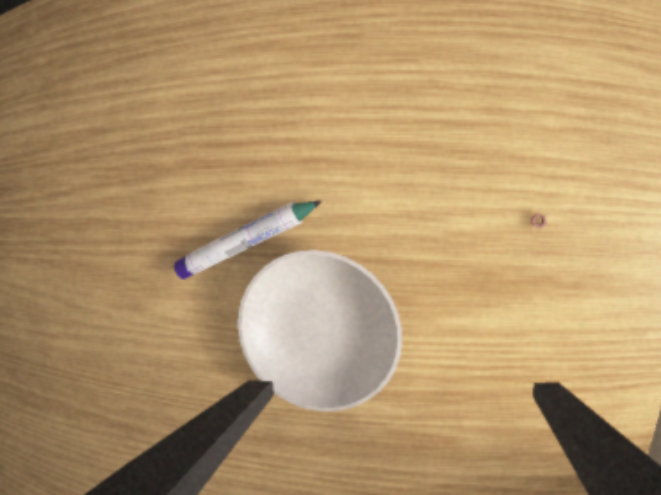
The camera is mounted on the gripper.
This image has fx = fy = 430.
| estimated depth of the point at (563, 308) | 28.1 cm. |
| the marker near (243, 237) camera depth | 31.0 cm. |
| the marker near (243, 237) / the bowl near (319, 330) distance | 8.8 cm. |
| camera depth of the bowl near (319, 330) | 31.9 cm. |
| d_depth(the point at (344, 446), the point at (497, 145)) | 5.6 cm. |
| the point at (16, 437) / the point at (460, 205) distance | 61.6 cm. |
